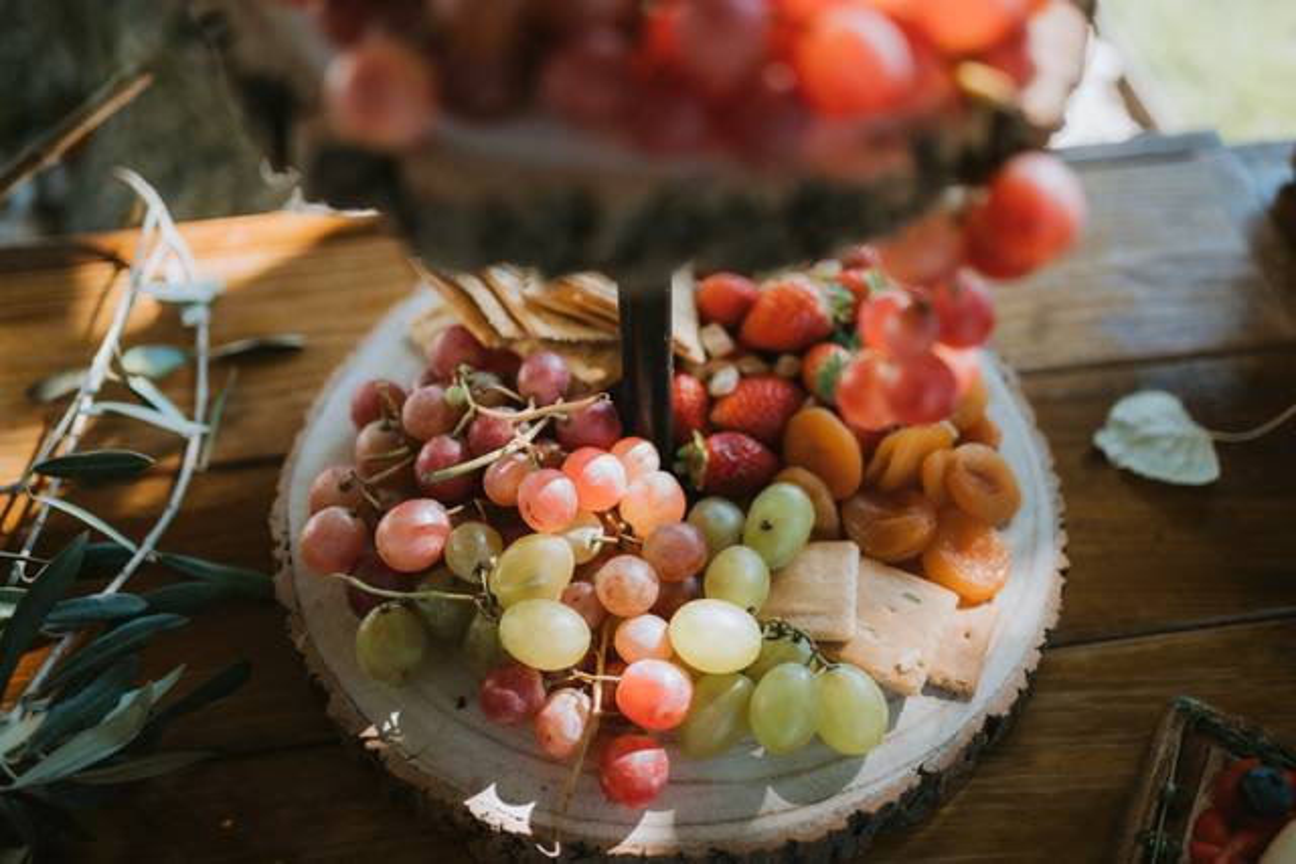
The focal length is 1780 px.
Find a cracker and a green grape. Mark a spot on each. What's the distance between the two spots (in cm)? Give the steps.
Cracker: at (898, 626), depth ≈ 55.8 cm
Green grape: at (715, 636), depth ≈ 52.3 cm
Gap in the image plane ≈ 5.9 cm
Depth gap = 55.8 - 52.3 = 3.5 cm
Total distance = √(gap in the image plane² + depth gap²) = √(5.9² + 3.5²) = 6.9 cm
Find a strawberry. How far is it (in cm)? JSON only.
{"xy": [727, 464], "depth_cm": 58.3}
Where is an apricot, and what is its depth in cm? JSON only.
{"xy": [966, 557], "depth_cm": 57.7}
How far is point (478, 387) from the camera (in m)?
0.582
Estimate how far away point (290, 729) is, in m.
0.581
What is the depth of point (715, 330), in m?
0.626
